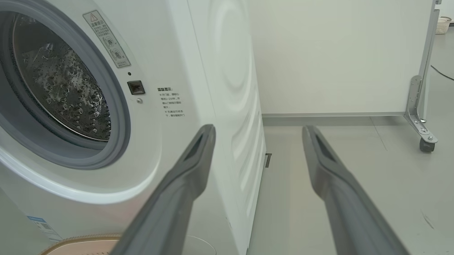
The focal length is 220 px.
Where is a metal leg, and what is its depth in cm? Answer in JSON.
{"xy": [427, 142], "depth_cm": 74.1}
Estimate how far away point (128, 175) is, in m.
0.425
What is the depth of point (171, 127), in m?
0.322
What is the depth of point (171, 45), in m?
0.271
